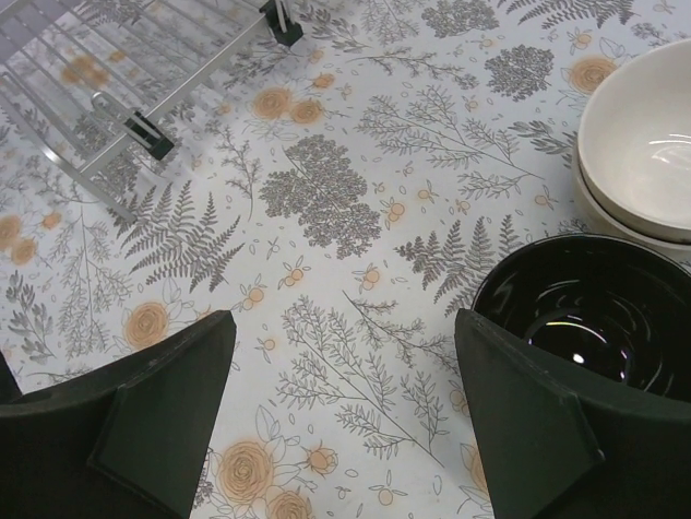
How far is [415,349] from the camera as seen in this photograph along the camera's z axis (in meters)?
0.298

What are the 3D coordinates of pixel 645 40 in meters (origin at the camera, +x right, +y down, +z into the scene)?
(0.251, -0.182, 0.355)

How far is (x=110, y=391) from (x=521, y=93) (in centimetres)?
38.0

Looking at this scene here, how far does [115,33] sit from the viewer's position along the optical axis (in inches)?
20.82

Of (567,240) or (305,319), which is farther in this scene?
(305,319)

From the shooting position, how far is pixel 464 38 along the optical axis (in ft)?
1.310

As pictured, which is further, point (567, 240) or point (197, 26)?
point (197, 26)

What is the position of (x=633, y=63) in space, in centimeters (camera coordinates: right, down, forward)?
(16.5, -11.2, 24.4)

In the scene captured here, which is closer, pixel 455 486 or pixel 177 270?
pixel 455 486

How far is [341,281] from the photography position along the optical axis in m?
0.330

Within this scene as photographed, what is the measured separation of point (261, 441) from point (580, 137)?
28.0cm

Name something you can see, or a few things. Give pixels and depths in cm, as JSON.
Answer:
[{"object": "black bowl", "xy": [593, 315], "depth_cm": 24.3}]

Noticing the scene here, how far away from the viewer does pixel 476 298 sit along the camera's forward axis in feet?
0.734

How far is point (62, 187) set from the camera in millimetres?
440

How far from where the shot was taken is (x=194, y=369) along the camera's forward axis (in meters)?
0.111

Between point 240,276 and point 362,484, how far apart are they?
0.592ft

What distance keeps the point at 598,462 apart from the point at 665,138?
0.927ft

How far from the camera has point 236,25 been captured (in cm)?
48.0
